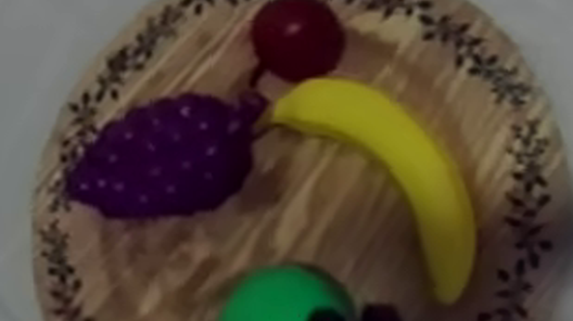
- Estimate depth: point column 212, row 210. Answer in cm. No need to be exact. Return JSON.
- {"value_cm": 39}
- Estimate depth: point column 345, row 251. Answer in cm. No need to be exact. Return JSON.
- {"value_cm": 37}
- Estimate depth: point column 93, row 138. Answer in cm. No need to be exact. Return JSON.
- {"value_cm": 42}
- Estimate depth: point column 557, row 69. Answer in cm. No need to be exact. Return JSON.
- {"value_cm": 36}
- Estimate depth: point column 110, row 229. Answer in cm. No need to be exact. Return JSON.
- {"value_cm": 40}
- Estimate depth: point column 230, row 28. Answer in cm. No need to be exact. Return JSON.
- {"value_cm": 42}
